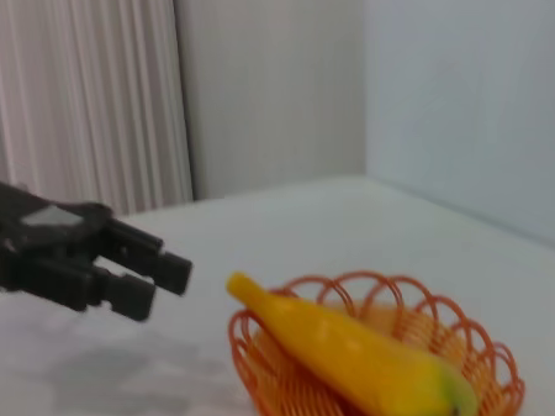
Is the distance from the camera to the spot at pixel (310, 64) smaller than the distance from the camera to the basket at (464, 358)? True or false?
false

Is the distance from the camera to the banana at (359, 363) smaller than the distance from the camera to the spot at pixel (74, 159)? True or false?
true

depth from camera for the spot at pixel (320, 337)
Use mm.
370

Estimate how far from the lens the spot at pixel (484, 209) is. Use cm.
67.3

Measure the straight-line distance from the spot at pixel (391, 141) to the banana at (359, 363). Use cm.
48.3

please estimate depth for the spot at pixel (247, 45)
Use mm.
1239

